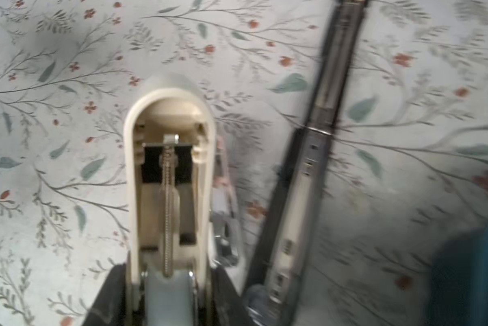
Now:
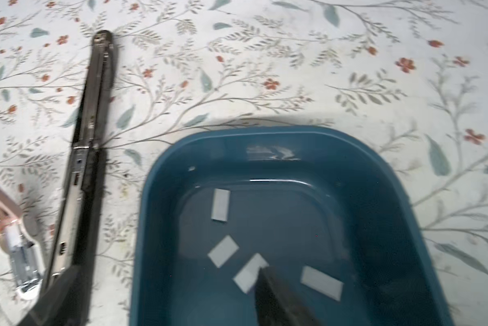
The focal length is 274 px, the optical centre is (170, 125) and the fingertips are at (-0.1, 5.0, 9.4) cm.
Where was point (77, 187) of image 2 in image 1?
[310, 178]
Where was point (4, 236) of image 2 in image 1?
[209, 188]
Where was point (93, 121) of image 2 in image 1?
[333, 101]
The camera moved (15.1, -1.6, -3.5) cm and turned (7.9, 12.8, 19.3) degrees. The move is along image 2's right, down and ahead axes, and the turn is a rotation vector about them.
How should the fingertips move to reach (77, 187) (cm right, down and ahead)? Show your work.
Match in image 1: (310, 178)
Lens distortion: small
With the camera's turn undone = (310, 178) rotated by (-7.9, -12.8, -19.3) degrees = (258, 174)
Shift in x = 258 - 77 = 181 px
Pixels from centre = 258 - 170 = 88 px
Depth = (focal length · move right - pixels from centre · move ahead) / shift = (274 · 15.1 - 88 · (-3.5)) / 181 = (4137.4 - (-308)) / 181 = 4445.4 / 181 = 24.6 cm
Right of the camera ≈ -8.3 cm
Down from the camera ≈ 5.2 cm
Offset = (right, down, depth) - fingertips = (-8.3, 5.2, 24.6) - (-0.1, 5.0, 9.4) = (-8.2, 0.2, 15.2) cm
Between the fingers? no
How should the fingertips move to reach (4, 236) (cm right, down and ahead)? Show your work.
Match in image 1: (209, 188)
Lens distortion: small
With the camera's turn undone = (209, 188) rotated by (-7.9, -12.8, -19.3) degrees = (174, 221)
Shift in x = 174 - 4 = 170 px
Pixels from centre = 174 - 170 = 4 px
Depth = (focal length · move right - pixels from centre · move ahead) / shift = (274 · 15.1 - 4 · (-3.5)) / 170 = (4137.4 - (-14)) / 170 = 4151.4 / 170 = 24.4 cm
Right of the camera ≈ -14.7 cm
Down from the camera ≈ 9.2 cm
Offset = (right, down, depth) - fingertips = (-14.7, 9.2, 24.4) - (-0.1, 5.0, 9.4) = (-14.6, 4.2, 15.0) cm
Between the fingers? no
